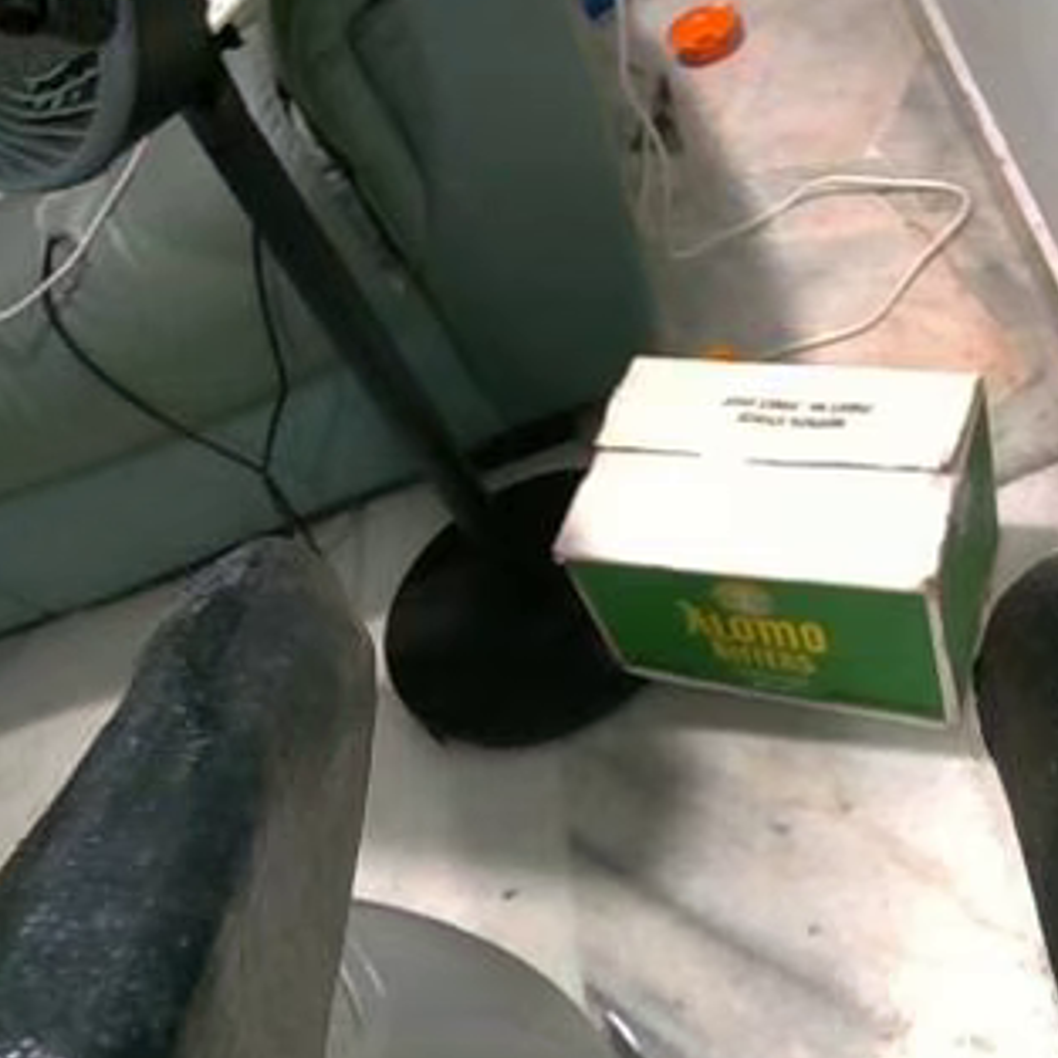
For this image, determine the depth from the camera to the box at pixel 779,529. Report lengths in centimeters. 89.3 cm.
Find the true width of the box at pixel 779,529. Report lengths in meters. 0.283 m.
